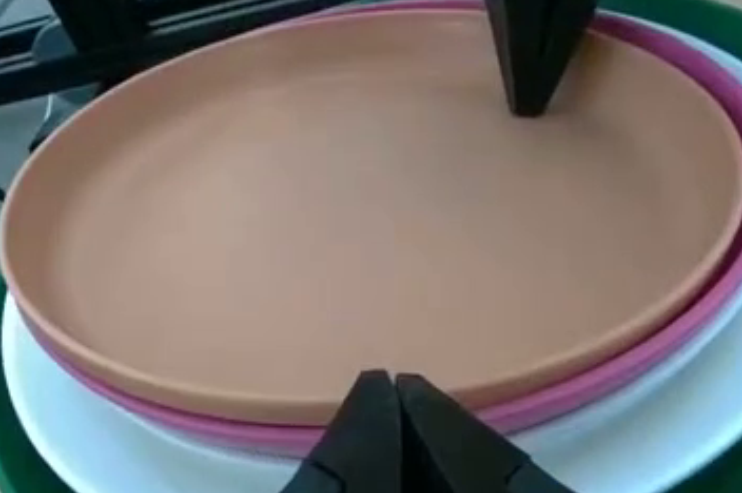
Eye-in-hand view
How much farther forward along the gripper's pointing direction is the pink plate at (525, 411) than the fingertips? around 0.020 m
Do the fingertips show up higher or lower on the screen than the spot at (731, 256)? lower
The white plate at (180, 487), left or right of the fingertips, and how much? left 0.046 m
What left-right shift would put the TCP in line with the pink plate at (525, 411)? right 0.026 m
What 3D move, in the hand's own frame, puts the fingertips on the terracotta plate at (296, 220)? left 0.024 m, up 0.002 m, forward 0.111 m
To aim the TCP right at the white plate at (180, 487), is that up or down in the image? down
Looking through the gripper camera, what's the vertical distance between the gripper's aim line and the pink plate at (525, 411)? down 0.013 m
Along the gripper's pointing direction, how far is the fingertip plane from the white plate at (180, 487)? around 0.030 m
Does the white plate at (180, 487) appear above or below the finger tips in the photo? below
